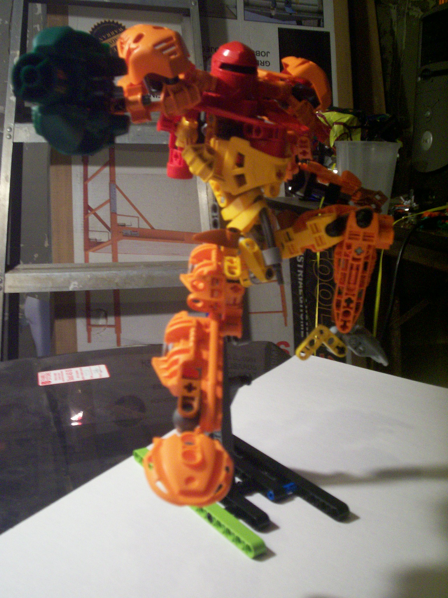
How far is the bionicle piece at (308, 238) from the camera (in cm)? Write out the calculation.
Edges: (280, 249), (346, 220)
True size ≈ 4.1 cm
Size in pixels = √((346 − 280)² + (249 − 220)²) = 72 px
Focal length ≈ 620 px
Distance from the camera = focal length × true size / size in pixels = 620 × 4.1 / 72 = 35.3 cm
